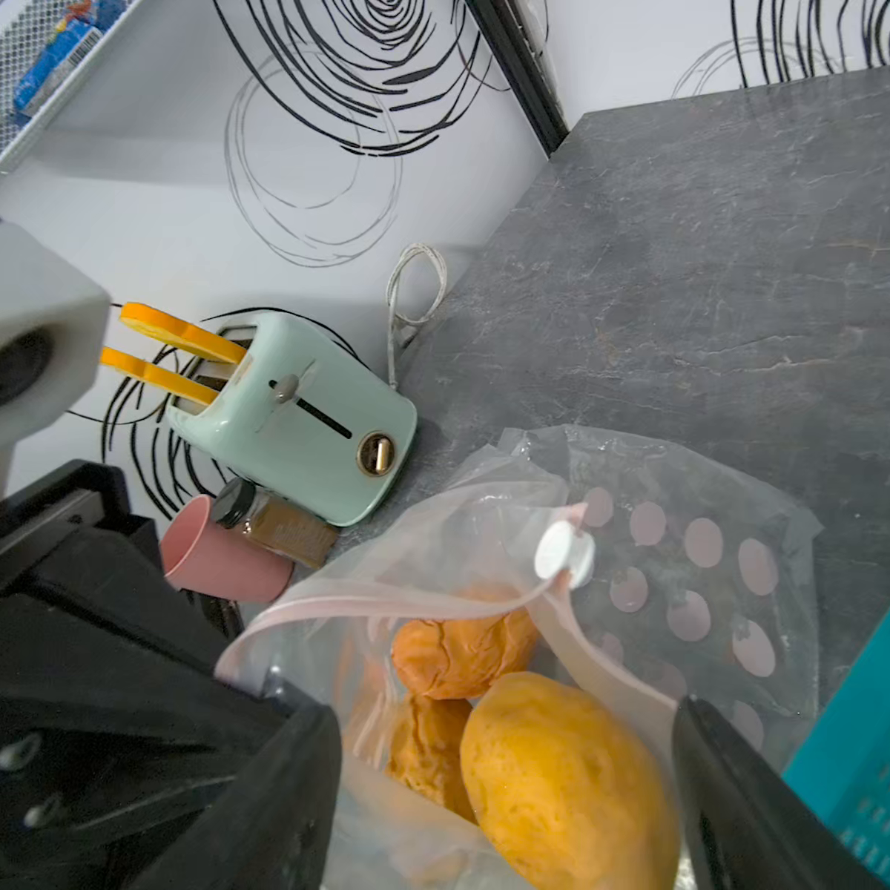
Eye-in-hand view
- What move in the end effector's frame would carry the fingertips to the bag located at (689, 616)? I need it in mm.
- Right: 100 millimeters, down: 115 millimeters, forward: 145 millimeters
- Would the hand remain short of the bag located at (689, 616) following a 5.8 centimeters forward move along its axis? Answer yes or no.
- Yes
